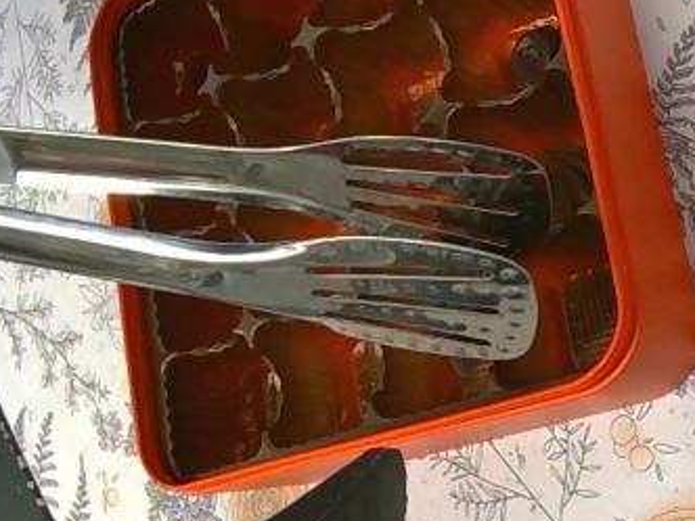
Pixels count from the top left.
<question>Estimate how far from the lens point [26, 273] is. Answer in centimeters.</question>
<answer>48 cm.</answer>
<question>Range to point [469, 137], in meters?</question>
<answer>0.28 m.</answer>
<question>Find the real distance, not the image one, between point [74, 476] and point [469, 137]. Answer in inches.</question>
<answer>10 in.</answer>
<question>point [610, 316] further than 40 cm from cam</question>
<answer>No.</answer>
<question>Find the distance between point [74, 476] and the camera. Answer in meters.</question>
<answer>0.44 m.</answer>
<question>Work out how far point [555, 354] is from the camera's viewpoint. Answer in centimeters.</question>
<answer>27 cm.</answer>
